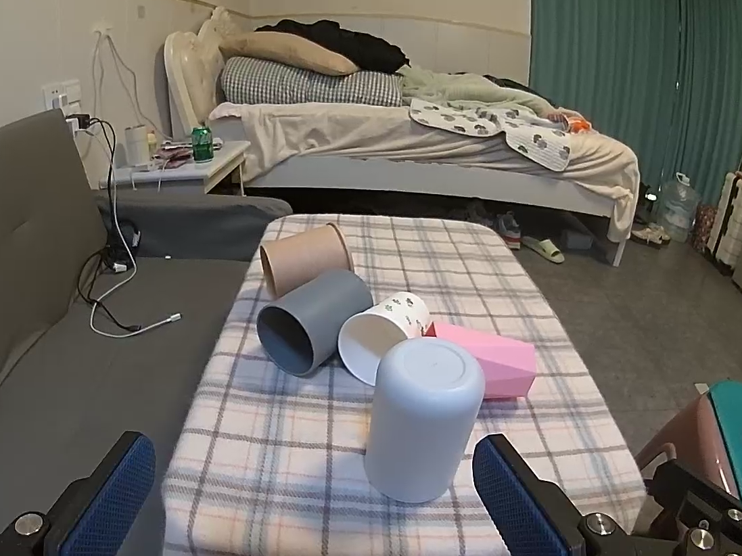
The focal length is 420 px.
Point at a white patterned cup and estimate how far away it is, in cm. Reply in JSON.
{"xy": [383, 332], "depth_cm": 35.0}
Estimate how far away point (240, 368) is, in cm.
39.3
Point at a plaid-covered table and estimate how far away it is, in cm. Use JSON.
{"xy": [300, 467], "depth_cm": 30.2}
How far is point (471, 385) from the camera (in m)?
0.232
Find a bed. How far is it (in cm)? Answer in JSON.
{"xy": [415, 136], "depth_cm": 153.3}
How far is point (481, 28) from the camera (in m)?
2.330
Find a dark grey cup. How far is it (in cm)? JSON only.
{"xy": [311, 322], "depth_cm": 35.5}
